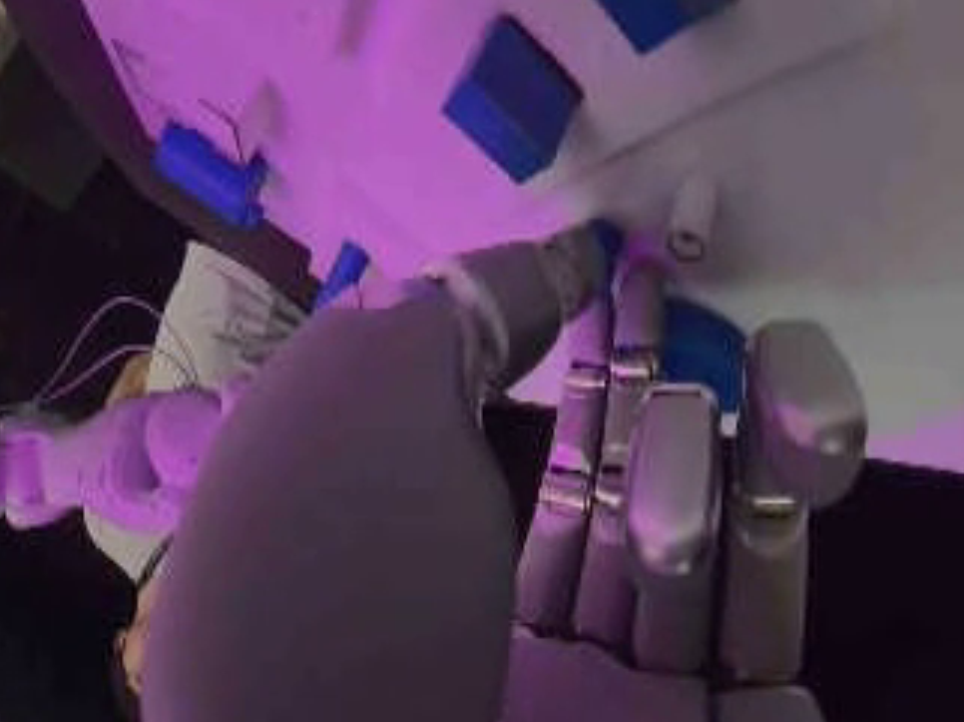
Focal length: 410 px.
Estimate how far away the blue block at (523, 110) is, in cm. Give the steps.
Physical size ~ 2.1 cm
Endpoints: (474, 60), (558, 145)
Apparent size = sqrt((558 - 474)**2 + (145 - 60)**2) = 120 px
Distance = focal length * physical size / apparent size = 410 * 2.1 / 120 = 7.2 cm
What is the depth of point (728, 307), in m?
0.125
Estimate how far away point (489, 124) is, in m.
0.073
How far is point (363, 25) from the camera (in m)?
0.089
